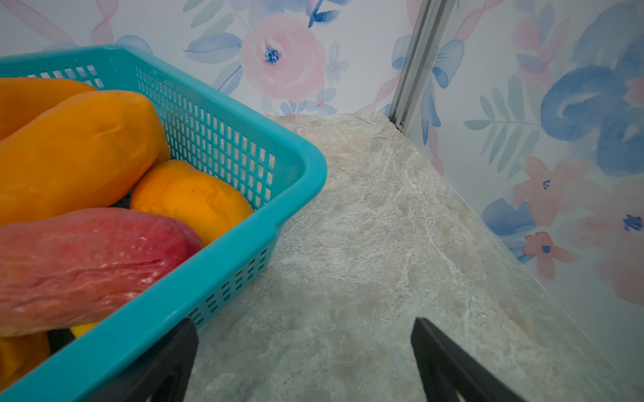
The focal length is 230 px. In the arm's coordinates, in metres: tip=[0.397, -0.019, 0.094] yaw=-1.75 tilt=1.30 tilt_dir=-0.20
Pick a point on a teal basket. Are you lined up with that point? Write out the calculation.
Teal basket: pixel (220, 136)
Going straight down, the gripper lands at: (302, 381)
Offset right in the picture ~ -0.082 m
Offset up in the picture ~ 0.154 m
Picture right, in the arm's axes = (cos(yaw), sin(yaw)) = (cos(-1.75), sin(-1.75)) = (-0.178, -0.984)
Picture up, in the arm's axes = (-sin(yaw), cos(yaw)) = (0.984, -0.178)
Move = offset right * picture right + offset up * picture up = -0.082 * (-0.178, -0.984) + 0.154 * (0.984, -0.178) = (0.166, 0.053) m
New position = tip + move = (0.397, -0.019) + (0.166, 0.053) = (0.563, 0.034) m
Length of the move = sqrt(0.166**2 + 0.053**2) = 0.174 m
Lined up (within 0.02 m)? 0.174 >= 0.02, so no
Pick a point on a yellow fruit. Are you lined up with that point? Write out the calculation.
Yellow fruit: pixel (179, 193)
Going straight down, the gripper lands at: (302, 381)
Offset right in the picture ~ -0.099 m
Offset up in the picture ~ 0.095 m
Picture right, in the arm's axes = (cos(yaw), sin(yaw)) = (cos(-1.75), sin(-1.75)) = (-0.178, -0.984)
Picture up, in the arm's axes = (-sin(yaw), cos(yaw)) = (0.984, -0.178)
Move = offset right * picture right + offset up * picture up = -0.099 * (-0.178, -0.984) + 0.095 * (0.984, -0.178) = (0.111, 0.081) m
New position = tip + move = (0.397, -0.019) + (0.111, 0.081) = (0.508, 0.062) m
Length of the move = sqrt(0.111**2 + 0.081**2) = 0.137 m
Lined up (within 0.02 m)? 0.137 >= 0.02, so no
